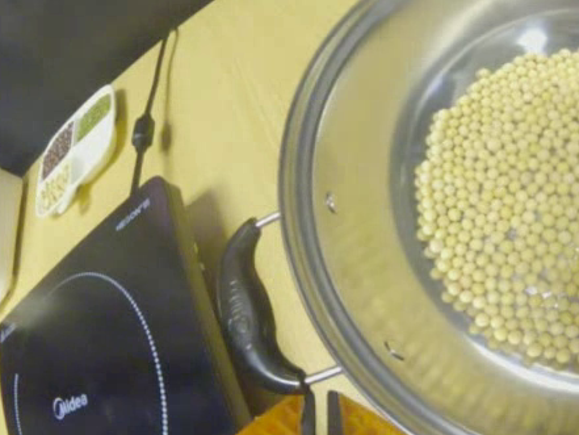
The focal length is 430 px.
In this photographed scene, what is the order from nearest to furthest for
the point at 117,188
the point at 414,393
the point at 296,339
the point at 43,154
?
the point at 414,393 < the point at 296,339 < the point at 117,188 < the point at 43,154

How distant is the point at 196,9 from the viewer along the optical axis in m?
0.48

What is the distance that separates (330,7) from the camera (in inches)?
13.53

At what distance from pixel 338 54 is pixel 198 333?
16.9 cm

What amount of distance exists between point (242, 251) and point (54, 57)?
42.1cm

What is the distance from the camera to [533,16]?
19.2cm

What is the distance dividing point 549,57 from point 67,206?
0.47 metres

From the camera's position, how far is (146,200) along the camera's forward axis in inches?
10.32

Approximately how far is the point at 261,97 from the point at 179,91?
12.6cm

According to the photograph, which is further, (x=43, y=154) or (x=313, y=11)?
(x=43, y=154)

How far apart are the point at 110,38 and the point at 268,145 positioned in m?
0.34

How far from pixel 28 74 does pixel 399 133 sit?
48.4 centimetres

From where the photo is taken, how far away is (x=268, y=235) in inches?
10.38

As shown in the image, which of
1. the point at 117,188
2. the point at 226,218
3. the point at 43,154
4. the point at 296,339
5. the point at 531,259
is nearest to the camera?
the point at 531,259

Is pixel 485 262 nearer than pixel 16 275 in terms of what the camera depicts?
Yes

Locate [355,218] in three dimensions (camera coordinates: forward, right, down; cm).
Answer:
(19.1, 3.0, 0.1)

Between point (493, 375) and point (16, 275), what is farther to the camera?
point (16, 275)

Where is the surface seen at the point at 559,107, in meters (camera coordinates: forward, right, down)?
(0.189, 0.146, -0.070)

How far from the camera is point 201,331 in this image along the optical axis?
7.77 inches

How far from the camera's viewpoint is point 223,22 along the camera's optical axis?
1.410ft

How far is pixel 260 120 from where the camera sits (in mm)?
320

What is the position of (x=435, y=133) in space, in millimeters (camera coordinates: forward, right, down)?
(223, 81, -54)

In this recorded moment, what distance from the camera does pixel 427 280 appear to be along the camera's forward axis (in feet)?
0.64
